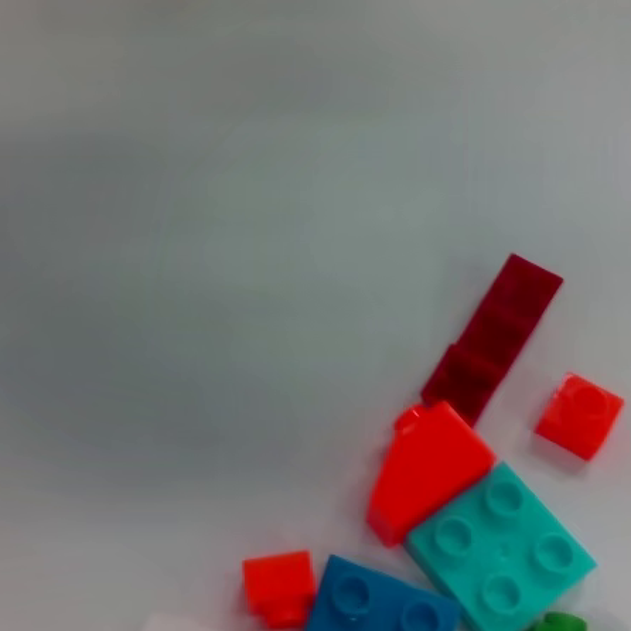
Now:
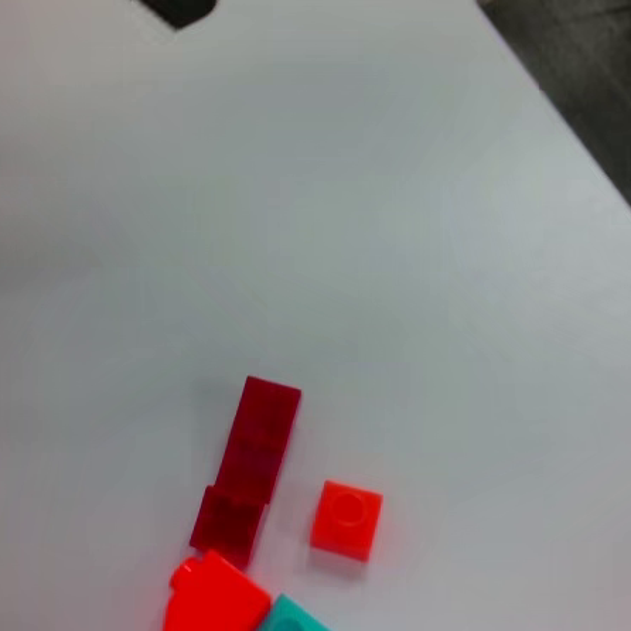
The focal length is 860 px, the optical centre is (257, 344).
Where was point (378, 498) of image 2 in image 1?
[619, 402]
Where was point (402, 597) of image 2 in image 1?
[622, 501]
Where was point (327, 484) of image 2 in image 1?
[568, 375]
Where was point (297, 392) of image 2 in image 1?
[559, 280]
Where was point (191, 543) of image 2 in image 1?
[422, 394]
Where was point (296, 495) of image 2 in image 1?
[530, 380]
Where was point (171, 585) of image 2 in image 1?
[395, 427]
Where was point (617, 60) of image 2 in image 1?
out of view
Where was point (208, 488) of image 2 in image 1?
[450, 346]
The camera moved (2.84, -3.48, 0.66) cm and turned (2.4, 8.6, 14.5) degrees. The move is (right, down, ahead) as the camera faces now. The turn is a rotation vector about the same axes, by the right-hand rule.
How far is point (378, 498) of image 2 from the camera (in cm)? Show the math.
Match in image 1: (619, 402)
Lens distortion: small
Without the rotation = (619, 402) rotated by (-2.4, -8.6, -14.5) degrees = (484, 362)
Shift in y = 362 - 498 = -136 px
Pixels from centre = 362 - 344 = 18 px
Depth = (focal length * move down - pixels from centre * move ahead) / shift = (860 * (-3.48) - 18 * 0.66) / (-136) = (-2992.8 - 11.88) / (-136) = -3004.68 / (-136) = 22.1 cm
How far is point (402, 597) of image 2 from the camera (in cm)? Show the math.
Match in image 1: (622, 501)
Lens distortion: small
Without the rotation = (622, 501) rotated by (-2.4, -8.6, -14.5) degrees = (511, 452)
Shift in y = 452 - 597 = -145 px
Pixels from centre = 452 - 344 = 108 px
Depth = (focal length * move down - pixels from centre * move ahead) / shift = (860 * (-3.48) - 108 * 0.66) / (-145) = (-2992.8 - 71.28) / (-145) = -3064.08 / (-145) = 21.1 cm
